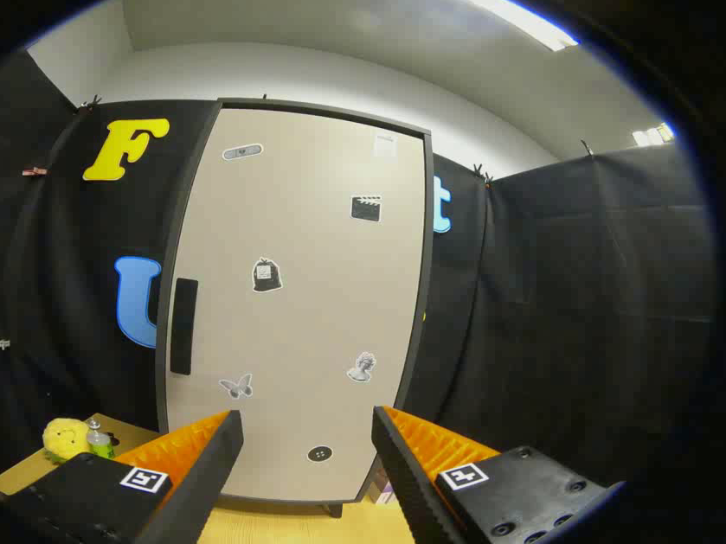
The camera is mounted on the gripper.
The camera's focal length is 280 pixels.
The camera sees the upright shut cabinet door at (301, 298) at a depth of 370 millimetres.
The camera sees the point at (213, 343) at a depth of 332 millimetres.
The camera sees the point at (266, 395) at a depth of 348 millimetres.
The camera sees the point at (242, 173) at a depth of 357 millimetres.
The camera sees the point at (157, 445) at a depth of 72 millimetres.
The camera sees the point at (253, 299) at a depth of 352 millimetres.
